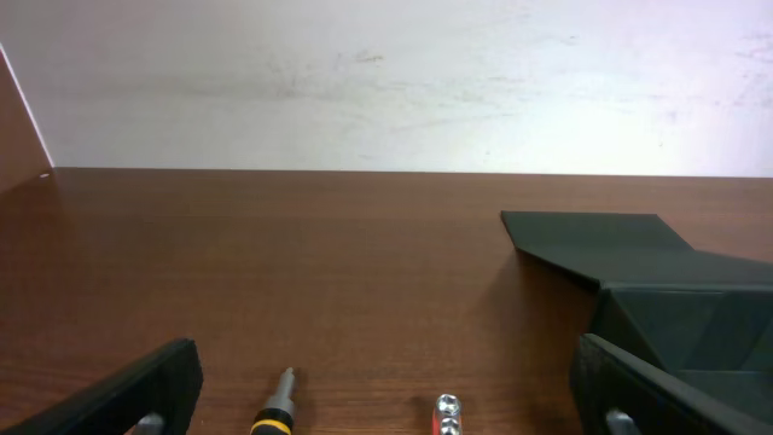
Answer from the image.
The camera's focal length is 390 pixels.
Operator: From where the fingers are now, what move reaches the screwdriver near x=278, y=417? Give all three directions. Tell me briefly.
Robot: Approximately 6.7 cm left, 14.4 cm down and 9.1 cm forward.
